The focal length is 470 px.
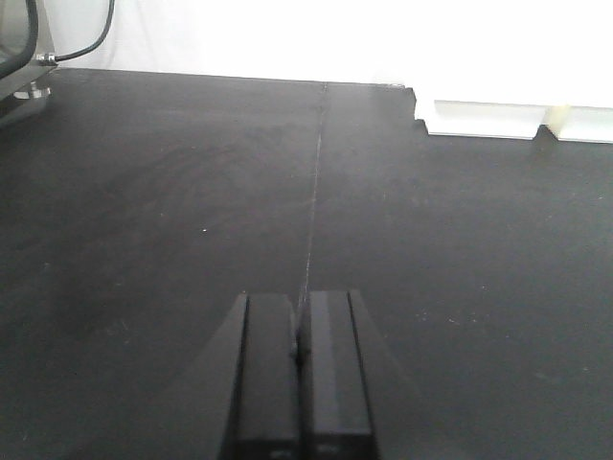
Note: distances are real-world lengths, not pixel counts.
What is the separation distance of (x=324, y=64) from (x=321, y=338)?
2.413ft

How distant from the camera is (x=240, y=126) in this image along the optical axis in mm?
605

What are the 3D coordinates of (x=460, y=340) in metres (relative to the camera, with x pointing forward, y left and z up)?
(0.314, -0.108, -0.087)

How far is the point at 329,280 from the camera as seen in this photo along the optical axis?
0.358 m

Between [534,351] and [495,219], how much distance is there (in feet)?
0.509

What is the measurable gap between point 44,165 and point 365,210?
1.122ft

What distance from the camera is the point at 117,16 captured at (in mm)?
766

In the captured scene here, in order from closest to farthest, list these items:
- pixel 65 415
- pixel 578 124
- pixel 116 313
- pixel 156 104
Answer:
pixel 65 415 → pixel 116 313 → pixel 578 124 → pixel 156 104

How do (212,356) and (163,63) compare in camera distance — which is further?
(163,63)

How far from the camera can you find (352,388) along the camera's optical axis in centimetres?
8.0

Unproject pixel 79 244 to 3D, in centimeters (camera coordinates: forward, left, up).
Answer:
(39.0, 17.8, -3.0)

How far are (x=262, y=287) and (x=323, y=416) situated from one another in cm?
27.9

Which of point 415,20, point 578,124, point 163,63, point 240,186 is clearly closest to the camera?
point 240,186

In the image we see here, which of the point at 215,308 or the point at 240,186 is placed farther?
the point at 240,186

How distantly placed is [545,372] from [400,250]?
13.6 centimetres

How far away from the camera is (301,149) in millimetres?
552

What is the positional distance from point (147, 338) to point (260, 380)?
9.79 inches

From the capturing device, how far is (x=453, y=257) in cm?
38.8

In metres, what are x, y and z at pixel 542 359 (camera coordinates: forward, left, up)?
(0.304, -0.157, -0.097)

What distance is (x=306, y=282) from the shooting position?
35.7 centimetres

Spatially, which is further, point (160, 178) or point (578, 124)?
point (578, 124)

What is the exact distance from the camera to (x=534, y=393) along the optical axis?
28.2 centimetres

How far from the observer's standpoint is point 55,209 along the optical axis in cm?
43.4
